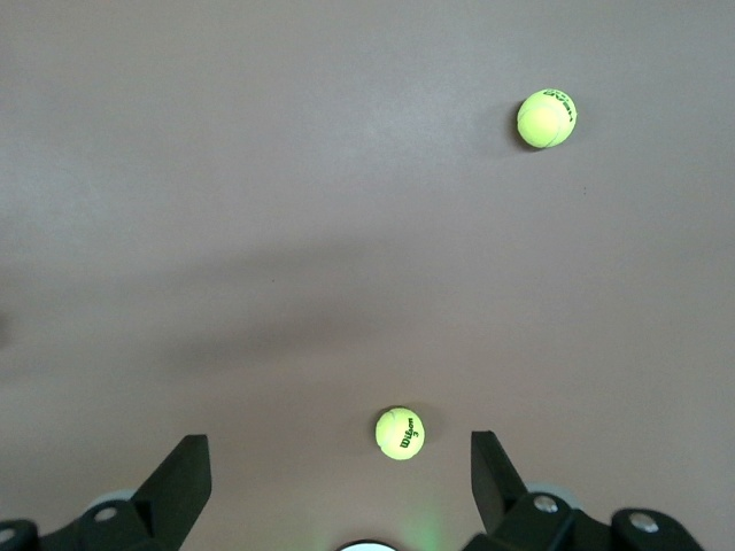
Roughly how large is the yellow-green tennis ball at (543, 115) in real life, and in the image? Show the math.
Real size: about 6.5 cm
Endpoints: (527, 99), (566, 138)
Apparent size = sqrt((566 - 527)^2 + (138 - 99)^2) = 55 px
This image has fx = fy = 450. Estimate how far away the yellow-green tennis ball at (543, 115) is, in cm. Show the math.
Distance from the camera = focal length * real size / apparent size = 450 * 6.5 / 55 = 53.2 cm
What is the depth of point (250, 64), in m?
0.539
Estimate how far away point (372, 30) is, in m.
0.534
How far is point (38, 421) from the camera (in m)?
0.637
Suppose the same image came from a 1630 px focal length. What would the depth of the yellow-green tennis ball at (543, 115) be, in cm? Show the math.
Distance from the camera = focal length * real size / apparent size = 1630 * 6.5 / 55 = 192.6 cm
